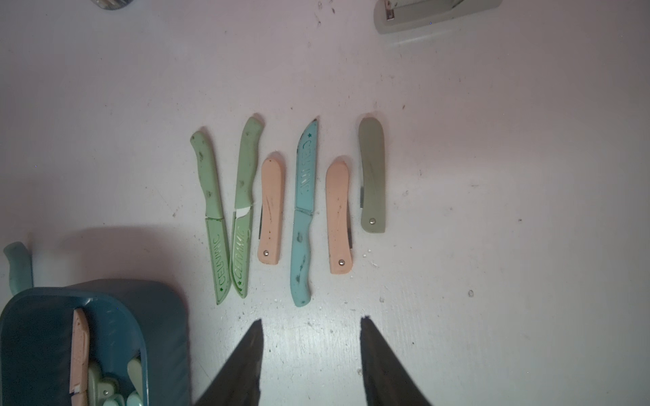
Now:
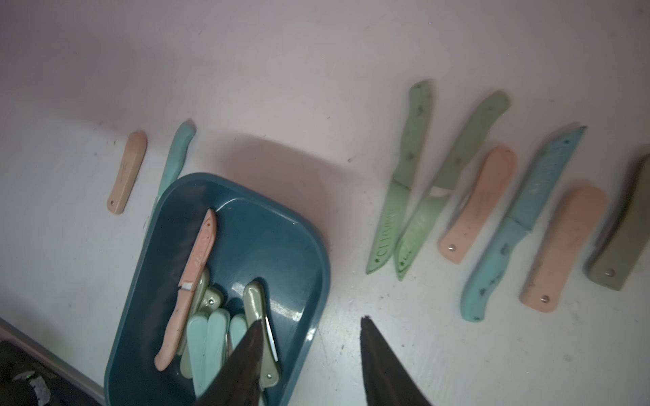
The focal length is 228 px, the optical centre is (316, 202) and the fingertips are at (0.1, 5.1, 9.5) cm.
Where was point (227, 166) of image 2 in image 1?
[79, 263]
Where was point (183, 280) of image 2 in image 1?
[73, 385]
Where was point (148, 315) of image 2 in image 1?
out of view
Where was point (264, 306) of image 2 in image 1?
[143, 376]
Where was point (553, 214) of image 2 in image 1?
[325, 193]
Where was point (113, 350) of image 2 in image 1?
out of view
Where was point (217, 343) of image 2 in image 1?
out of view
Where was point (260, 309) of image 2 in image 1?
[145, 379]
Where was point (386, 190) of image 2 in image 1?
[206, 228]
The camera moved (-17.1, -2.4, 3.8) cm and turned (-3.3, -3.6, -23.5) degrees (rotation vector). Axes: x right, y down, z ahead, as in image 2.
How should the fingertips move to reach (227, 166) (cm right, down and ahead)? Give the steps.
Same point in image 1: (79, 263)
Lens distortion: small
Corrected for the turn = (79, 263) rotated by (3.3, 3.6, 23.5) degrees = (105, 156)
Shift in x = 105 − 227 = -122 px
Pixels from centre = 105 − 316 = -211 px
Depth = (focal length × move right − pixels from centre × move ahead) ÷ shift = (228 × (-17.1) − (-211) × 3.8) ÷ (-122) = (-3898.8 − (-801.8)) ÷ (-122) = -3097 ÷ (-122) = 25.4 cm
Right of the camera ≈ -9.9 cm
Down from the camera ≈ -3.7 cm
Offset = (right, down, depth) − fingertips = (-9.9, -3.7, 25.4) − (0.1, 5.1, 9.5) = (-10.0, -8.8, 15.9) cm
Between the fingers? no
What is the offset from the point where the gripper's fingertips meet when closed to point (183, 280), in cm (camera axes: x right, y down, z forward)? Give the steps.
Same point in image 1: (73, 385)
Lens distortion: small
Corrected for the turn = (73, 385) rotated by (3.3, 3.6, 23.5) degrees = (64, 257)
Shift in x = 64 − 183 = -119 px
Pixels from centre = 64 − 316 = -252 px
Depth = (focal length × move right − pixels from centre × move ahead) ÷ shift = (228 × (-17.1) − (-252) × 3.8) ÷ (-119) = (-3898.8 − (-957.6)) ÷ (-119) = -2941.2 ÷ (-119) = 24.7 cm
Right of the camera ≈ -14.3 cm
Down from the camera ≈ 7.9 cm
Offset = (right, down, depth) − fingertips = (-14.3, 7.9, 24.7) − (0.1, 5.1, 9.5) = (-14.4, 2.8, 15.2) cm
Between the fingers? no
